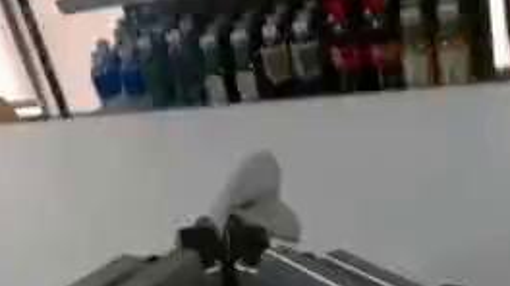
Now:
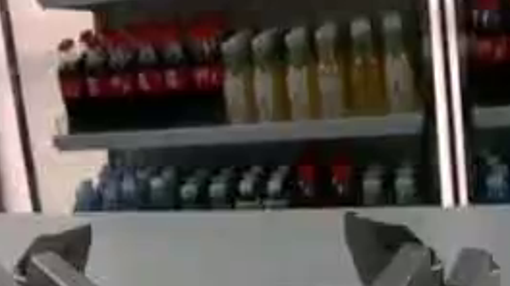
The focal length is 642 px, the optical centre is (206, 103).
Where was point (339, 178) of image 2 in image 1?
[372, 10]
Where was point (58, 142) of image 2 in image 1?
[63, 4]
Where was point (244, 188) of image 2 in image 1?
[268, 33]
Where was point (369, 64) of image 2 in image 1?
out of view
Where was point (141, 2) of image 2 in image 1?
out of view
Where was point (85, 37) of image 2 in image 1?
out of view
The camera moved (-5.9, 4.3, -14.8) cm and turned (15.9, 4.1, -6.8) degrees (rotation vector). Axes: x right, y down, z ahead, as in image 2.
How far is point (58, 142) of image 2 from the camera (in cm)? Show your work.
In image 1: (63, 4)
Lens distortion: small
Without the rotation = (63, 4) rotated by (-15.9, -4.1, 6.8) degrees = (17, 164)
Disparity in x = 17 - 58 = -41 px
Pixels from centre = 17 - 206 = -189 px
Depth = (focal length * move right - pixels from centre * move ahead) / disparity = (642 * (-5.9) - (-189) * (-14.8)) / (-41) = (-3787.8 - 2797.2) / (-41) = -6585 / (-41) = 160.6 cm
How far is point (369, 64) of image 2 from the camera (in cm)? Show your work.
In image 1: out of view, so can't triangulate
Depth by eye: about 137.4 cm
